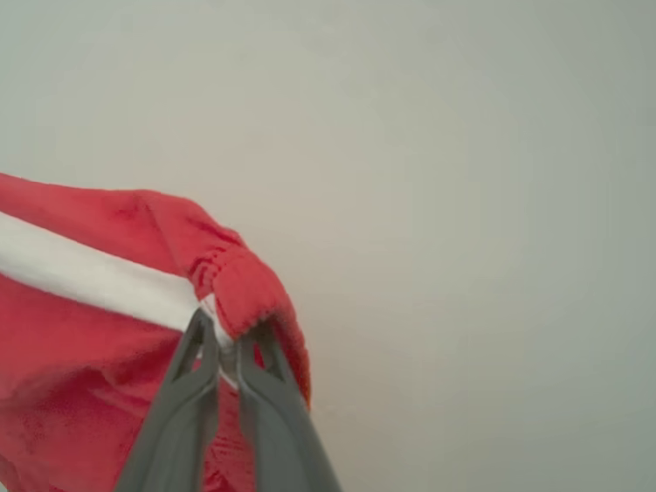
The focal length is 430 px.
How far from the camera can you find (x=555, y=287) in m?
0.276

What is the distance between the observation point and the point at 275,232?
0.334 metres

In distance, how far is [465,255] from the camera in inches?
11.48

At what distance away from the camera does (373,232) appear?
12.20 inches

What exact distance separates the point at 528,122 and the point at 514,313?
111 mm

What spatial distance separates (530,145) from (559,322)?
0.104 metres

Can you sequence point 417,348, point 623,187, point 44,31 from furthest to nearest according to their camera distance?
point 44,31, point 417,348, point 623,187

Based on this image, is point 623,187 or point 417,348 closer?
point 623,187

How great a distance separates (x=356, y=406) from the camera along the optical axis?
320 mm

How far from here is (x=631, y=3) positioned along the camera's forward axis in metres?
0.261

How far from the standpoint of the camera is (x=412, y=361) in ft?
1.001

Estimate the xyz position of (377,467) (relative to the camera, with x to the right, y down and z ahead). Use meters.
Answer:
(0.039, 0.168, 0.317)

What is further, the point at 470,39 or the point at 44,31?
the point at 44,31

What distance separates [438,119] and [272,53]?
0.129m

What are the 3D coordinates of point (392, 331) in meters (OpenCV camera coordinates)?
(0.045, 0.061, 0.309)

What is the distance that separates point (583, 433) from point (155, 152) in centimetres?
37.4

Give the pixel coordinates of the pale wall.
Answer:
(515, 221)

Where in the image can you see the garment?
[34,325]

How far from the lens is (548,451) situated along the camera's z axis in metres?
0.281
